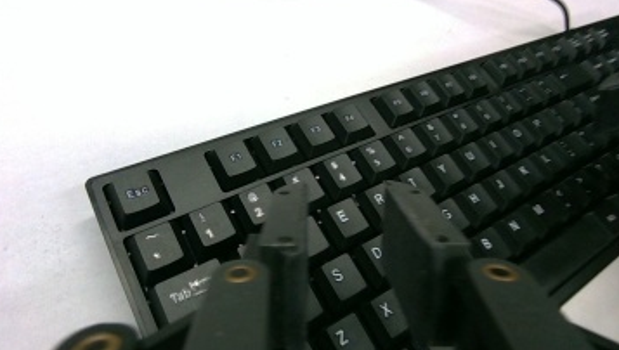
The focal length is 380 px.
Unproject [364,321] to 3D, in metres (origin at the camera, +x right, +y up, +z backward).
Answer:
(0.020, -0.052, -0.133)

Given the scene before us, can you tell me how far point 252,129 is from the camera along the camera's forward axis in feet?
0.526

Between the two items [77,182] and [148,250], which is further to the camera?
[77,182]

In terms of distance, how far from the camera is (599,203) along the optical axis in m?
0.188

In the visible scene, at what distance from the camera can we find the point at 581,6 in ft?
1.104

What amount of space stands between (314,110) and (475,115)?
0.286 feet

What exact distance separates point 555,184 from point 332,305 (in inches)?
5.47

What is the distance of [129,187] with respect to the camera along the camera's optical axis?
13.4 centimetres

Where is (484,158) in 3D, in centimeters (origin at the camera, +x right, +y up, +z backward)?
(8.4, 0.8, -18.0)

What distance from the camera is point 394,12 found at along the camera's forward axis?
26.7 cm

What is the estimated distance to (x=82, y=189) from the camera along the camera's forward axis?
0.153m

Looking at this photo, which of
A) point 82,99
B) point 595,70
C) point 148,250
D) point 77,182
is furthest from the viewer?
point 595,70

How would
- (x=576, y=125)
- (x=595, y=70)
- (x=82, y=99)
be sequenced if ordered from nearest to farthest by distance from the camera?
(x=82, y=99) < (x=576, y=125) < (x=595, y=70)

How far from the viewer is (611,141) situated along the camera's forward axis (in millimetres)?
212

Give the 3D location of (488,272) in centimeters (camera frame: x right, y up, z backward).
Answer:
(3.3, -1.8, -6.7)

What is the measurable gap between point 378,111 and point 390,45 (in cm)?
8.4

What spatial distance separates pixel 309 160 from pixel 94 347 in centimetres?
11.5

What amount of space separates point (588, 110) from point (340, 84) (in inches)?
5.82

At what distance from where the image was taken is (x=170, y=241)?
127mm

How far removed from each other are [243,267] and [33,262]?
10.7cm

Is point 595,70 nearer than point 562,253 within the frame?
No

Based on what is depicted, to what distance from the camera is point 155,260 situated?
123 millimetres

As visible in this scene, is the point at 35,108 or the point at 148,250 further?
the point at 35,108
